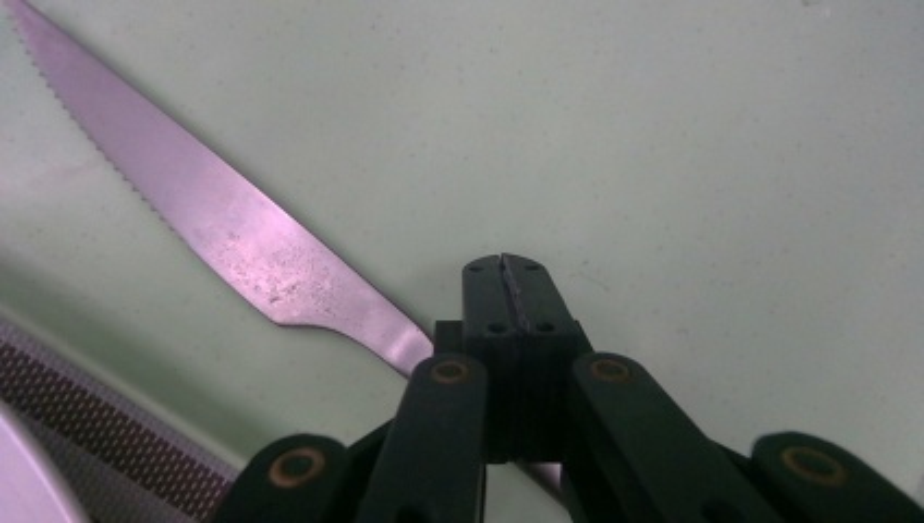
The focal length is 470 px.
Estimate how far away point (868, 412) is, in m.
0.12
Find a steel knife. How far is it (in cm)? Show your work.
Pixel: (219, 216)
Endpoints: (172, 228), (227, 163)
Size in pixels = √((227 - 172)² + (228 - 163)²) = 85 px
True size ≈ 2.0 cm
Depth = focal length × true size / size in pixels = 470 × 2.0 / 85 = 11.1 cm
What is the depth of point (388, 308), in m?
0.11
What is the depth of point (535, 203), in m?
0.12
